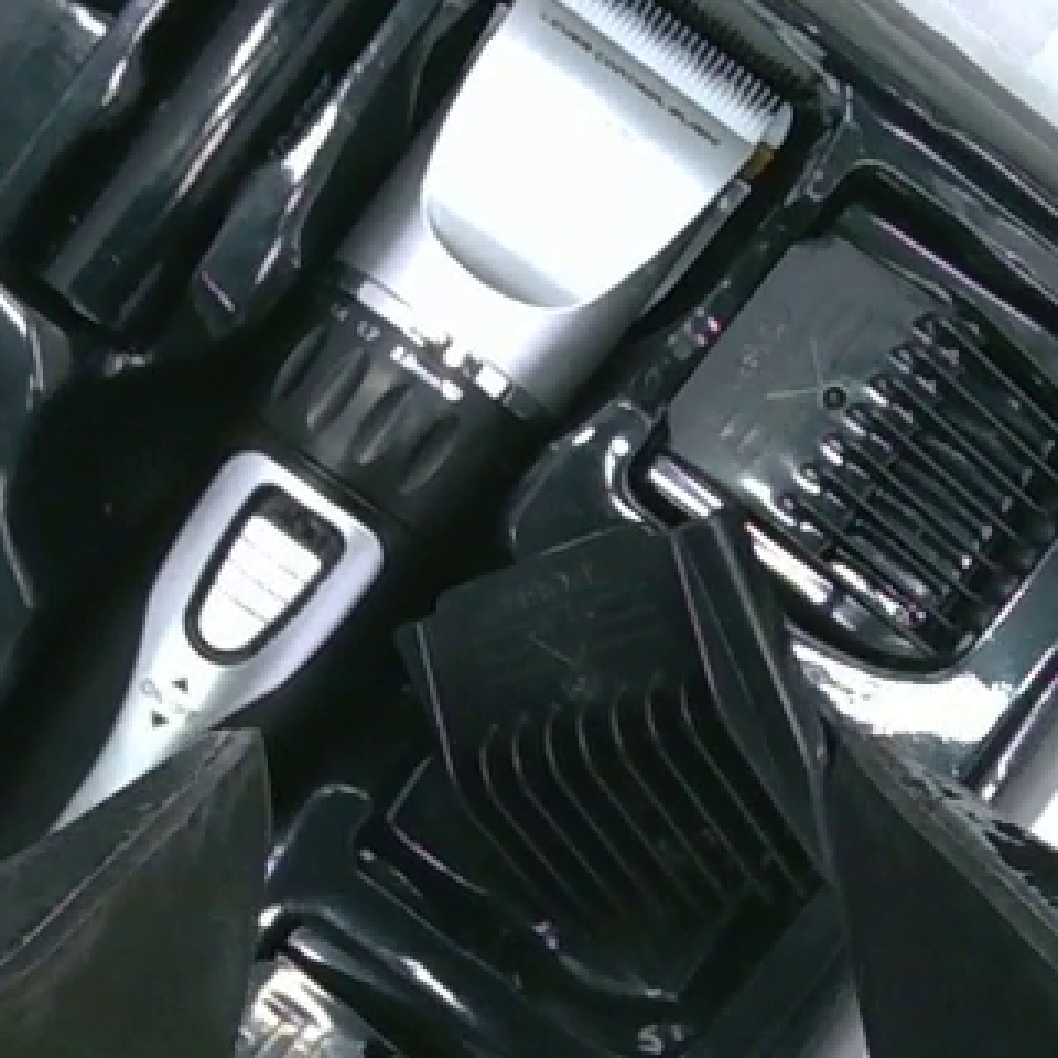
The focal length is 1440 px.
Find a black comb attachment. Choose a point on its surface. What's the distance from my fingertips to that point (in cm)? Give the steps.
Where the fingertips would meet: pixel (551, 780), depth ~ 14.8 cm
Black comb attachment: pixel (606, 669), depth ~ 18.4 cm
Forward = object depth - fingertip depth = 18.4 - 14.8 = 3.6 cm
Right of the fingertips ~ 0.7 cm
Down from the fingertips ~ -0.8 cm
Straight-line distance = sqrt(forward**2 + right**2 + down**2) = sqrt(3.6**2 + 0.7**2 + (-0.8)**2) = 3.8 cm
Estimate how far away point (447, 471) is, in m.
0.185
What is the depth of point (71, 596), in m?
0.186
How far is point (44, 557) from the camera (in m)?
0.183
